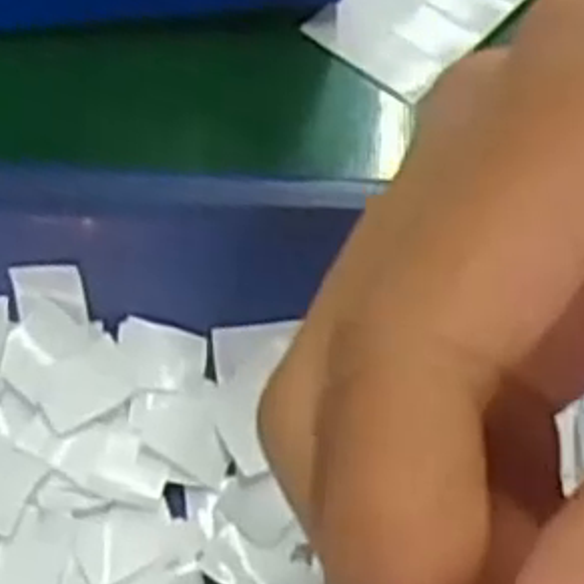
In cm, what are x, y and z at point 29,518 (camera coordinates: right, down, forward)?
(-5.2, 4.5, 23.7)

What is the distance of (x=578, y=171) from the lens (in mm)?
116

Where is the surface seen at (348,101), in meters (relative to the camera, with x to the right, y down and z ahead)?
(0.015, -0.051, 0.310)

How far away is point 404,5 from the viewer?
1.039 ft

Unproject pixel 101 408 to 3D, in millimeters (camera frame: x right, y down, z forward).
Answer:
(-40, 25, 250)

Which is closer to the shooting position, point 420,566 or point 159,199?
point 420,566

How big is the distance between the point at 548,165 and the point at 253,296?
5.71 inches

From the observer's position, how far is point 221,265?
0.254 metres

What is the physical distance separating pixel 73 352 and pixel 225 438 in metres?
0.038

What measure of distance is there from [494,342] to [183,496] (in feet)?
0.466

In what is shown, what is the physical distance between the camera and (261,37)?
1.031 ft

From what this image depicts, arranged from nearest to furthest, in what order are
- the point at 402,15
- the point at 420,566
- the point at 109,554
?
the point at 420,566
the point at 109,554
the point at 402,15

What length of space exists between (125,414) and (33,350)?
2.4 cm

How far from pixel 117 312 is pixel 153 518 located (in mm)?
45

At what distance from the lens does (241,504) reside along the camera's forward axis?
244mm

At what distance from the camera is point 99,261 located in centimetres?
25.3

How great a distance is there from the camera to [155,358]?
25.5 cm

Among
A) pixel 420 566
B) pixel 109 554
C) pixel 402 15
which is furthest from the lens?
pixel 402 15

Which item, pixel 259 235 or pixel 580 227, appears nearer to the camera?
pixel 580 227

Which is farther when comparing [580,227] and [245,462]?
[245,462]

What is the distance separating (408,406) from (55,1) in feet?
0.724

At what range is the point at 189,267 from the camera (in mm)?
254

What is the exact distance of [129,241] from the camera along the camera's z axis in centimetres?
25.2
